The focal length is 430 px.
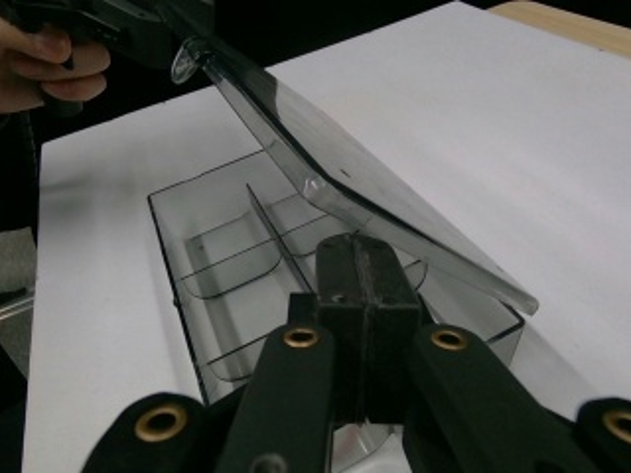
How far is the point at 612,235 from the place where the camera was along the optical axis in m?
0.242

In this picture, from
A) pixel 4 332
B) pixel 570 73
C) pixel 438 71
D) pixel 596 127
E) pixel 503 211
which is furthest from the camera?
pixel 4 332

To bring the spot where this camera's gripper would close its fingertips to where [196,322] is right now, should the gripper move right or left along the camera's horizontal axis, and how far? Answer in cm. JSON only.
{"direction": "left", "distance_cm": 7.5}

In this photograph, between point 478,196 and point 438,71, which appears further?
point 438,71

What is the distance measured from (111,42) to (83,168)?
0.215 metres

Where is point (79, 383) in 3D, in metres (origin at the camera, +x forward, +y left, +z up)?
(0.229, 0.128, -0.080)

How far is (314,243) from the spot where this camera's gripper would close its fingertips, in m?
0.150

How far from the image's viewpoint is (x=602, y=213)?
255mm

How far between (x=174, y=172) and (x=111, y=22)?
166mm

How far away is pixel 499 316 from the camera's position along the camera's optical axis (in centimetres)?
17.5

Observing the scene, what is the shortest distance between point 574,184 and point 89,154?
40.5 cm

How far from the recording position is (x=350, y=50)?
484mm

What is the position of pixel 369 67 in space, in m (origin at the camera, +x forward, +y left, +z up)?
(0.443, -0.056, 0.174)

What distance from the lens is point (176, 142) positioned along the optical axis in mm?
394

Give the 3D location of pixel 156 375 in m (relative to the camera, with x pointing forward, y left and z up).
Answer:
(0.225, 0.084, -0.074)

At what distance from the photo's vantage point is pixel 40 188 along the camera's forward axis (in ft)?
1.229

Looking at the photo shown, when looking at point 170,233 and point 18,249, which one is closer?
point 170,233

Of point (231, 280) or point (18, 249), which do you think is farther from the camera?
point (18, 249)

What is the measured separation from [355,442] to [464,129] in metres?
0.255

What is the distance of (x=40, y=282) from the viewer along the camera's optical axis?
11.36 inches

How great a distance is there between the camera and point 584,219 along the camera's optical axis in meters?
0.254

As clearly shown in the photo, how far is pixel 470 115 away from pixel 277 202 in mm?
176

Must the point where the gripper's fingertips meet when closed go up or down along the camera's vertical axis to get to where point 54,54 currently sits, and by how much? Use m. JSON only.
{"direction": "up", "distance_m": 0.104}

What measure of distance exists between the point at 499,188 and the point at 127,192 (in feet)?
0.935

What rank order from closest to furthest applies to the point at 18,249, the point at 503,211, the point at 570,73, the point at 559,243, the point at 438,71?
1. the point at 559,243
2. the point at 503,211
3. the point at 570,73
4. the point at 438,71
5. the point at 18,249

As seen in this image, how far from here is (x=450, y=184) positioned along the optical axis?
0.967 ft

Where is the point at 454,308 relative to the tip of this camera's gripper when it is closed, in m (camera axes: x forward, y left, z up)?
(0.102, -0.062, -0.029)
